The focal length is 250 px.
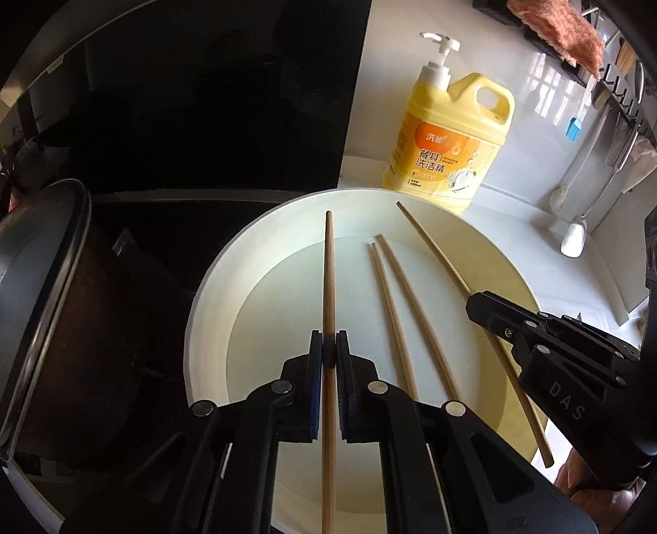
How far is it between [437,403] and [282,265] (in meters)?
0.186

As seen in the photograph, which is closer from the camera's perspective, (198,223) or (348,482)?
(348,482)

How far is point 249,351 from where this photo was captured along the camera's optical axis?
7.24 inches

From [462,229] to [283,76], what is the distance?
244 millimetres

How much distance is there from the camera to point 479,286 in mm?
241

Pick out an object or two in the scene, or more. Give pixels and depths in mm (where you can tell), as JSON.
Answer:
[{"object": "chopstick", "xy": [328, 270]}, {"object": "lid", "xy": [41, 308]}, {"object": "yellow dish soap bottle", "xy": [447, 139], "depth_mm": 236}, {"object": "cloth", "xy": [554, 29]}, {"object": "white round basin", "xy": [214, 287], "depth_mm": 157}]

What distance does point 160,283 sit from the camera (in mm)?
185

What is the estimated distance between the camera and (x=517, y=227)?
38.3 cm

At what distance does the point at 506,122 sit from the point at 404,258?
0.760 feet

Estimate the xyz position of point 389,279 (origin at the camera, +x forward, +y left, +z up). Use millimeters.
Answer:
(239, -58, -4)

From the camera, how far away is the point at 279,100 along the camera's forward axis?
0.719ft

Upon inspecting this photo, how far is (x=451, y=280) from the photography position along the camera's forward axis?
251 millimetres

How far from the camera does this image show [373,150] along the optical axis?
1.144ft

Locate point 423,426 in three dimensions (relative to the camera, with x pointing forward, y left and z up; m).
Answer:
(0.063, -0.029, -0.046)

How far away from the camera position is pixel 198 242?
0.888 ft

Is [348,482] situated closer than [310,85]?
Yes

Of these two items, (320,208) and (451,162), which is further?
(451,162)

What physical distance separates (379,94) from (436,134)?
4.34 inches
